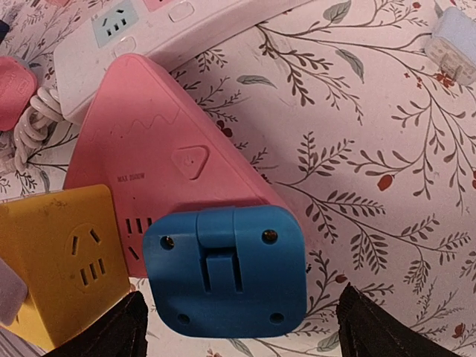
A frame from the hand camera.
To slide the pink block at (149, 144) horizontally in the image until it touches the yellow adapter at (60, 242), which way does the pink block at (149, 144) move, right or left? left
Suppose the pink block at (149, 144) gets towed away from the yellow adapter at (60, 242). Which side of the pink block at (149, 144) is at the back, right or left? left
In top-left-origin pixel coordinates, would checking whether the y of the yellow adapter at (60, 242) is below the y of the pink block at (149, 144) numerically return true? no
